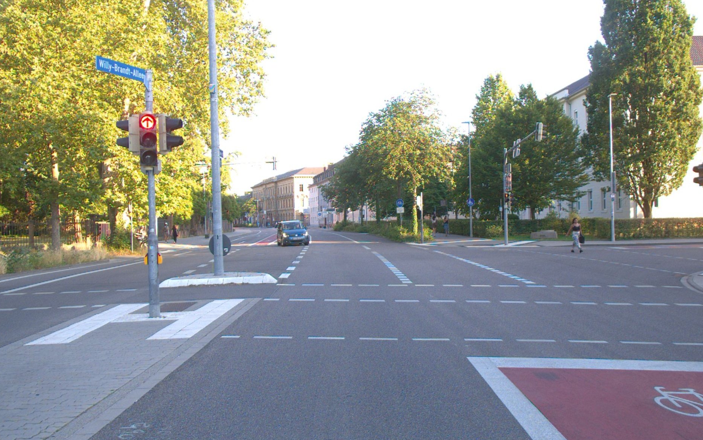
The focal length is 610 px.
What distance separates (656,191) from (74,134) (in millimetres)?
37125

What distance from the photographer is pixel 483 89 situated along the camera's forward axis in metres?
56.3

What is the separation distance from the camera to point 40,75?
2435 cm

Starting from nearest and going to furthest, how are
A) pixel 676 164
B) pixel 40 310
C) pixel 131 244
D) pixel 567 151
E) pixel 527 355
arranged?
pixel 527 355, pixel 40 310, pixel 131 244, pixel 676 164, pixel 567 151

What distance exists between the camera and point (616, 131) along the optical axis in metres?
40.4

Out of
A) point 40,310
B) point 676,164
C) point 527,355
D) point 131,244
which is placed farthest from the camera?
point 676,164

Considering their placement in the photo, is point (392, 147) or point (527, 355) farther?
point (392, 147)

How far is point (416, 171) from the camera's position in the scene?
4282 cm

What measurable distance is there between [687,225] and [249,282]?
32339mm

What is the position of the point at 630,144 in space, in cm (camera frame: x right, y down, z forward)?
(1822, -471, 3951)

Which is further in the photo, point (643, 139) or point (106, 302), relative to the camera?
point (643, 139)

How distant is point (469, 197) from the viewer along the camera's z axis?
47.2 meters

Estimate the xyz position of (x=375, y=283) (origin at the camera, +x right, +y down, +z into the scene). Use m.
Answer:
(0.59, 1.53, 15.20)

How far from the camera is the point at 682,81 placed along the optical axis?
38.1 m

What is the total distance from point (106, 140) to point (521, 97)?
3271 cm

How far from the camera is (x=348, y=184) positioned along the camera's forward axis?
6844 centimetres

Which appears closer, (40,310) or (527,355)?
(527,355)

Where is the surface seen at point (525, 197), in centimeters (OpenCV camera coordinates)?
(1394, -171, 4868)

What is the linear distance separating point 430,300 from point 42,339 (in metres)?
6.84

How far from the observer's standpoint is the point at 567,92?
64.7m

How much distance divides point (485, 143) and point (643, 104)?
12065 millimetres

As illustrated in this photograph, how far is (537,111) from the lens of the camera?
47.0 m

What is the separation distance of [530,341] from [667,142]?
35559 mm
